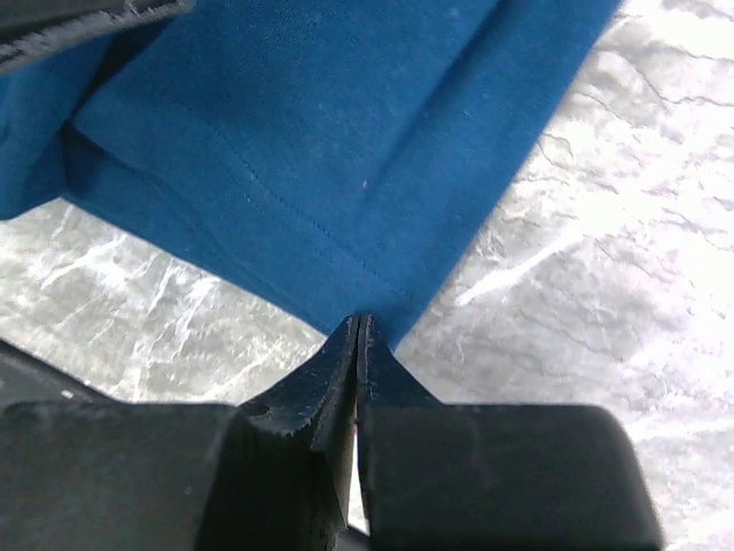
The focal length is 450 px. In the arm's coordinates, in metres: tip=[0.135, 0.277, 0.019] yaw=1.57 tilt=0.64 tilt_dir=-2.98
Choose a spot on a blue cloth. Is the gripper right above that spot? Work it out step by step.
Blue cloth: at (317, 149)
Where the gripper would land: (364, 318)
Offset right in the image ≈ -0.011 m
Offset up in the image ≈ 0.057 m
Image right, in the arm's axes = (cos(yaw), sin(yaw)) = (cos(1.57), sin(1.57)) = (0.001, 1.000)
Image up, in the arm's axes = (-sin(yaw), cos(yaw)) = (-1.000, 0.001)
Move = offset right × image right + offset up × image up = -0.011 × (0.001, 1.000) + 0.057 × (-1.000, 0.001) = (-0.057, -0.011) m
Goal = tip + move = (0.135, 0.277) + (-0.057, -0.011) = (0.078, 0.266) m
Distance to move = √((-0.057)² + (-0.011)²) = 0.058 m
Lined up (within 0.02 m)? 0.058 ≥ 0.02, so no
